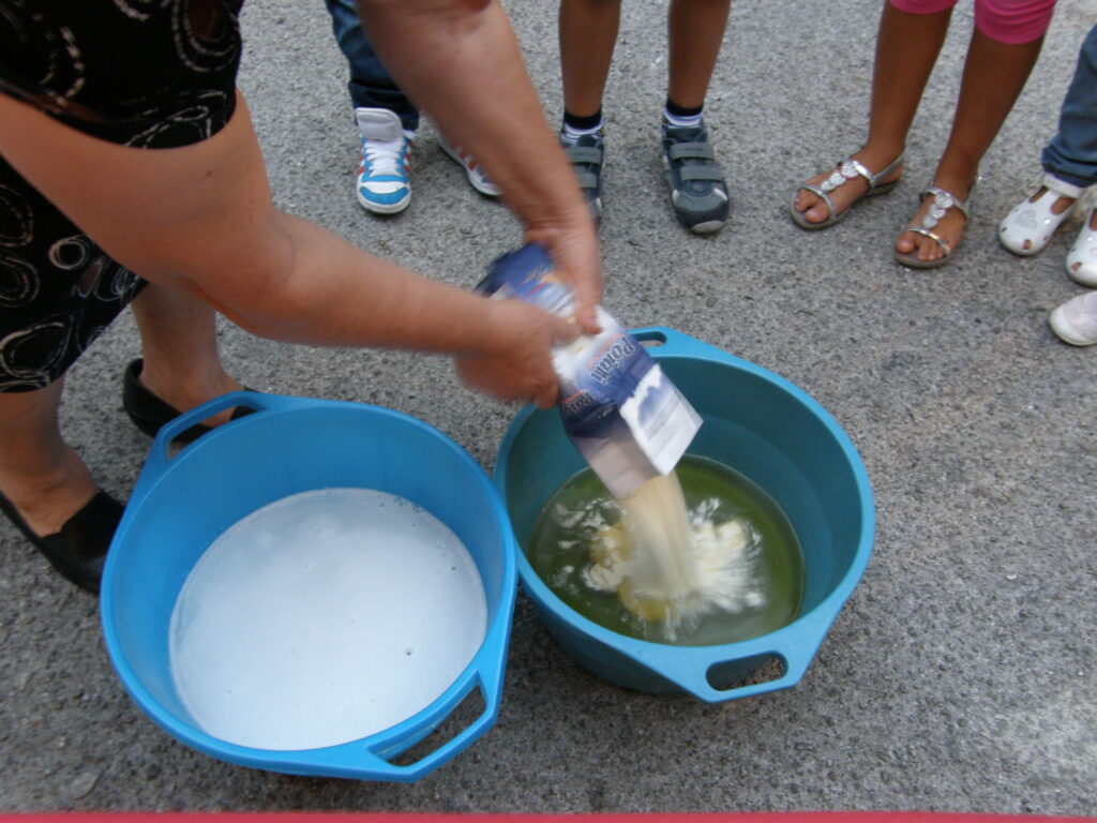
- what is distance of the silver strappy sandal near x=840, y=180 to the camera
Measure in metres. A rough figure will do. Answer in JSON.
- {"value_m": 1.5}
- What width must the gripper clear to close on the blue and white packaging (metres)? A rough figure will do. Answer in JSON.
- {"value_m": 0.1}
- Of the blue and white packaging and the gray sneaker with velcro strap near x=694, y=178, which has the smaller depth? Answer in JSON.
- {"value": "blue and white packaging"}
